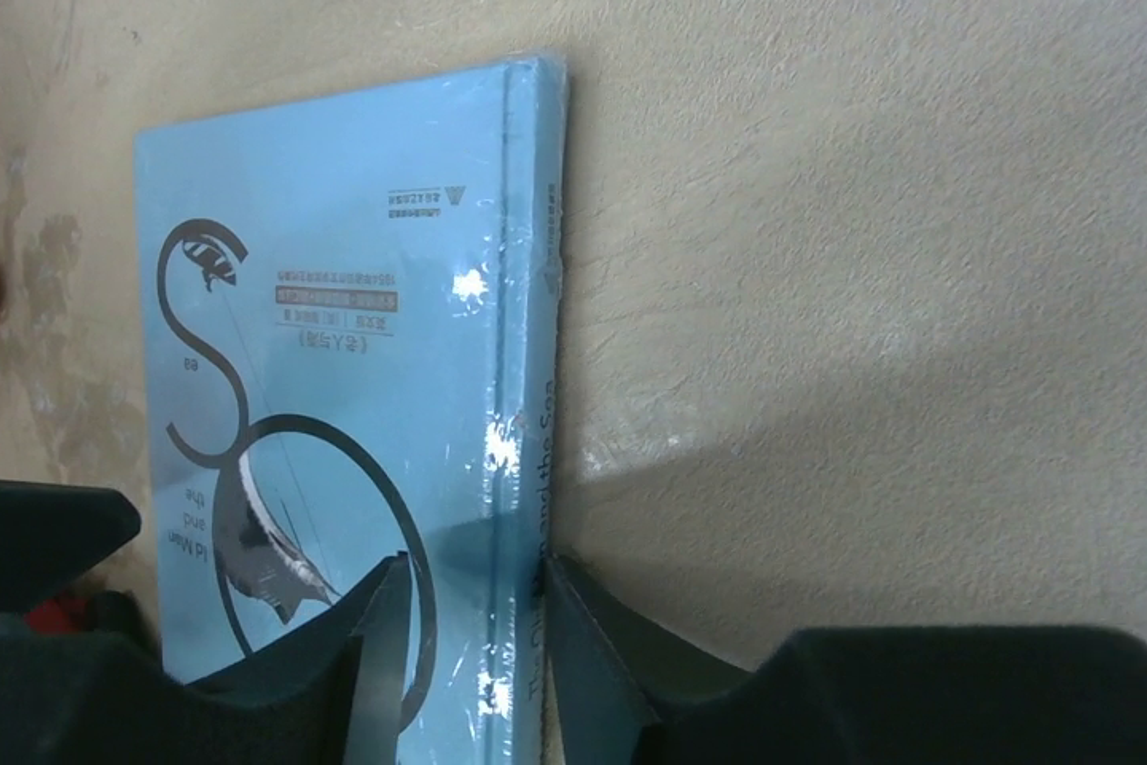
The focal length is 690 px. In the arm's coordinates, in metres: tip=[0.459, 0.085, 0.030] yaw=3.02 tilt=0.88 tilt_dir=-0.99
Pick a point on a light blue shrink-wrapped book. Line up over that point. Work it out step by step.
Light blue shrink-wrapped book: pixel (351, 214)
Where the gripper would land: (487, 557)
Offset right in the picture ≈ -0.036 m
Offset up in the picture ≈ 0.075 m
Picture right, in the arm's axes = (cos(yaw), sin(yaw)) = (cos(3.02), sin(3.02)) = (-0.993, 0.121)
Picture up, in the arm's axes = (-sin(yaw), cos(yaw)) = (-0.121, -0.993)
Move = offset right × picture right + offset up × picture up = -0.036 × (-0.993, 0.121) + 0.075 × (-0.121, -0.993) = (0.027, -0.079) m
Goal = tip + move = (0.459, 0.085) + (0.027, -0.079) = (0.486, 0.006) m
Distance to move = √(0.027² + (-0.079)²) = 0.083 m
Lined up already (within 0.02 m)? 0.083 ≥ 0.02, so no
